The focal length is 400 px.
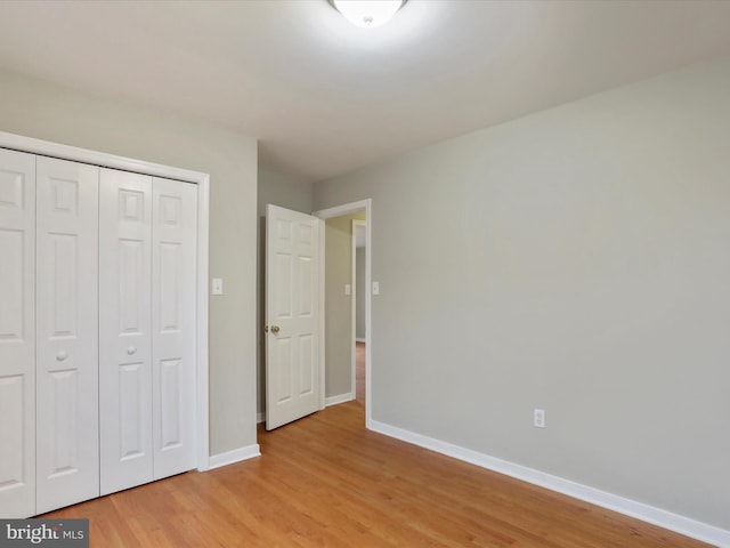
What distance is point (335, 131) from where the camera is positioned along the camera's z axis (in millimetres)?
2977

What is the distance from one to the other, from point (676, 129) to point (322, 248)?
301 centimetres

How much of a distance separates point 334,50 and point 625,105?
171 centimetres

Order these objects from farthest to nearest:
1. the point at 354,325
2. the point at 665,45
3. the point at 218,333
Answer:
the point at 354,325 > the point at 218,333 > the point at 665,45

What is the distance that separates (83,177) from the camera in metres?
2.36

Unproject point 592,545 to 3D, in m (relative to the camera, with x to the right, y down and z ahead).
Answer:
(1.13, 1.34, 1.96)

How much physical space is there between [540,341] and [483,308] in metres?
0.46

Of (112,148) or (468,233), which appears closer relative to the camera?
(112,148)

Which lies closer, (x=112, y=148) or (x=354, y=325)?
(x=112, y=148)

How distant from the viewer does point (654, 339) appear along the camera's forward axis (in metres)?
2.20

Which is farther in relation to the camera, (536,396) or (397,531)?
(536,396)

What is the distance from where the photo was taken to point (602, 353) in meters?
2.36

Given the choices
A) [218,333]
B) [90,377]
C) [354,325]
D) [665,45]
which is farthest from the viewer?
[354,325]

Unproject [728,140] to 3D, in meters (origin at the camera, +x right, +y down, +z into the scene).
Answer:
(1.85, -0.67, 2.01)

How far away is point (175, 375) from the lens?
2.71 meters

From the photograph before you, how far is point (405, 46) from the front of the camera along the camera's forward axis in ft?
6.34

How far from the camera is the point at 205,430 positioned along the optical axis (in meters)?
2.78

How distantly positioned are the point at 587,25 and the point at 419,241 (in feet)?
6.10

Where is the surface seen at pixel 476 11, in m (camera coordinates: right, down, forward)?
(0.48, -1.13, 1.70)

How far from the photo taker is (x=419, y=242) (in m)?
3.35

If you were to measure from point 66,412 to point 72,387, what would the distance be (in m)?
0.14

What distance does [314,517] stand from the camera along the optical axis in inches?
86.3

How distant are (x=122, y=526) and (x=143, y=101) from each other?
8.06ft
